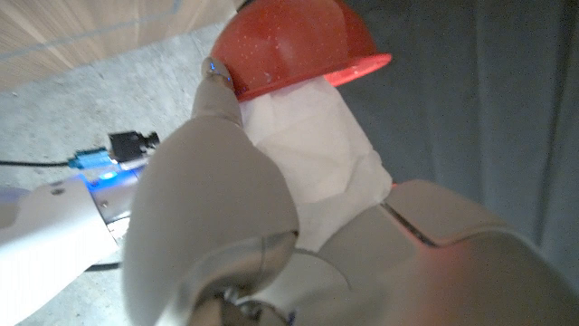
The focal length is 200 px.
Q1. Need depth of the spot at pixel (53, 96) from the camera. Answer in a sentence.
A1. The distance between the camera and the spot at pixel (53, 96) comes out to 57.8 centimeters.

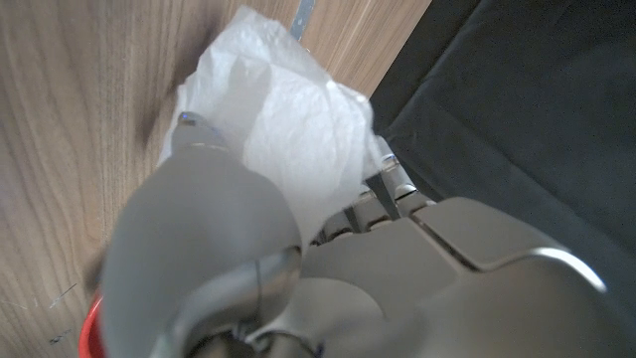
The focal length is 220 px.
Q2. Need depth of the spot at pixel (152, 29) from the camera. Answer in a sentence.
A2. The distance between the camera and the spot at pixel (152, 29) comes out to 15.0 centimeters.

